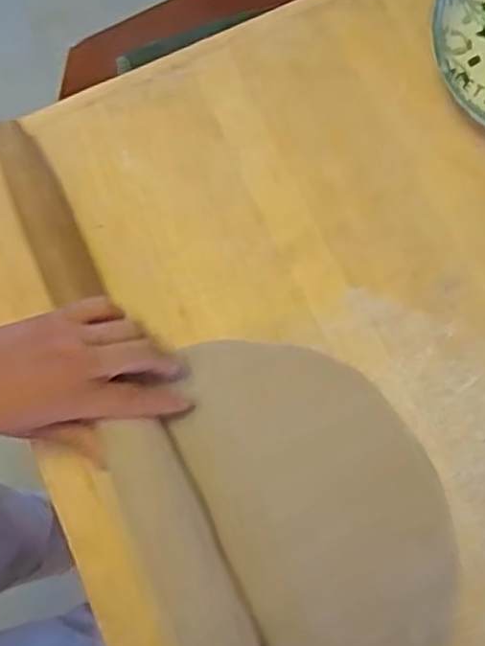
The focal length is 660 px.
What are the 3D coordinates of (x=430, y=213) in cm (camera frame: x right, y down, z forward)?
(14.1, -8.2, 47.8)

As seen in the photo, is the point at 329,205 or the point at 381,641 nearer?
the point at 381,641

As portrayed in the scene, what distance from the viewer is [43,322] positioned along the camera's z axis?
45.0cm

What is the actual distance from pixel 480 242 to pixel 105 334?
272 millimetres

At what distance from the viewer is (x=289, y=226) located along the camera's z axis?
50.2 centimetres

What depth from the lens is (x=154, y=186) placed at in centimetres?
52.3

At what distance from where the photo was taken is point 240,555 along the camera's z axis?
1.537ft

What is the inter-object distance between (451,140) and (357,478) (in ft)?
0.864

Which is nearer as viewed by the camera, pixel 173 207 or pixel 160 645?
pixel 160 645

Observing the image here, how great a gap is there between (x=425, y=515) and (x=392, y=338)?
0.126 meters

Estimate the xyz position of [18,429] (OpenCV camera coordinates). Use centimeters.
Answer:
(-13.3, 6.4, 43.1)

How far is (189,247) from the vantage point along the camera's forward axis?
513 millimetres

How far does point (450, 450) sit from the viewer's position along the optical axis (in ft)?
1.505

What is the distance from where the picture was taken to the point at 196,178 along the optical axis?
520 mm

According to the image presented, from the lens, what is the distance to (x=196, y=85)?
529mm

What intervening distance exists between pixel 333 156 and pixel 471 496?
271 mm

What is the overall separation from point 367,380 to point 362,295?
0.206 ft

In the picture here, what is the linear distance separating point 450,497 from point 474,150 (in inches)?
10.17

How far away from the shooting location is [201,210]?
0.516 metres

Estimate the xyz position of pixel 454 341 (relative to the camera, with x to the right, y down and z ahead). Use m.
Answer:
(0.156, 0.013, 0.470)
